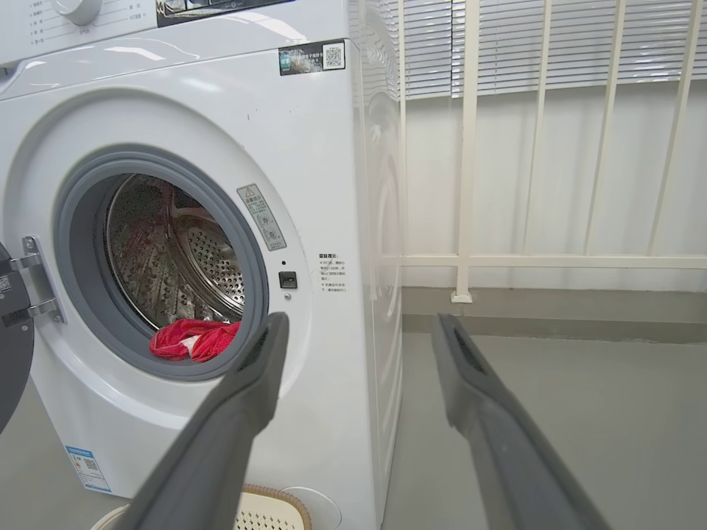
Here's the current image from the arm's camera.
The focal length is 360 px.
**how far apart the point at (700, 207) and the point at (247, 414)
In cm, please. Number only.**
163.1

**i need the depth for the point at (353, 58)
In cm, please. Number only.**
36.1

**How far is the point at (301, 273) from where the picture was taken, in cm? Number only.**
44.6

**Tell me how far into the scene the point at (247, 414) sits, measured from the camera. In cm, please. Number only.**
7.6

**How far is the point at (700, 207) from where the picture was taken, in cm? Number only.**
118.7

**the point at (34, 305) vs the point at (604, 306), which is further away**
point at (604, 306)

